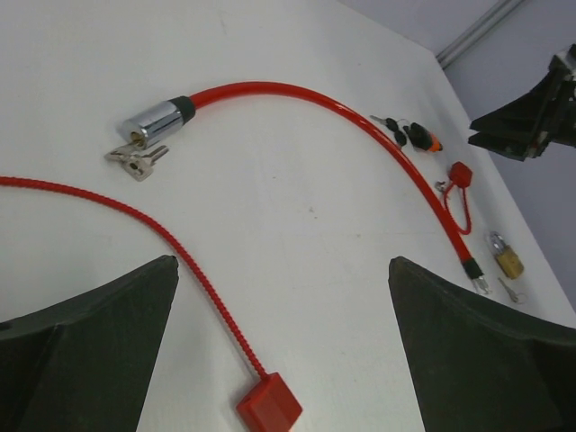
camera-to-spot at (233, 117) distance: 34.1 centimetres
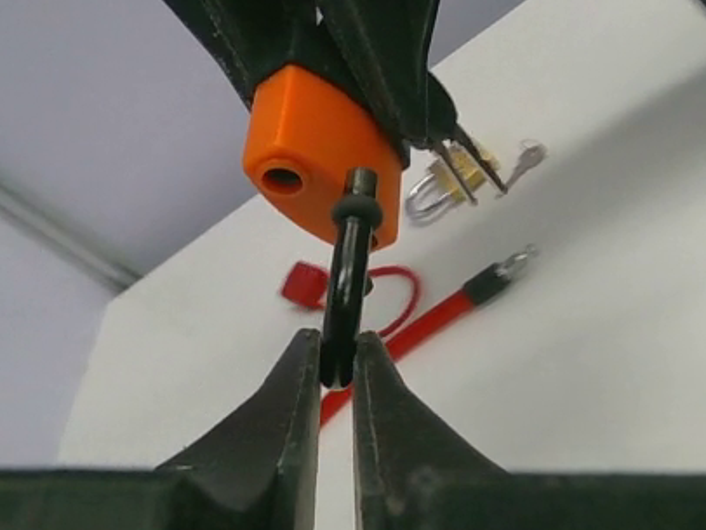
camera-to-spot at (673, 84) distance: 40.6 centimetres
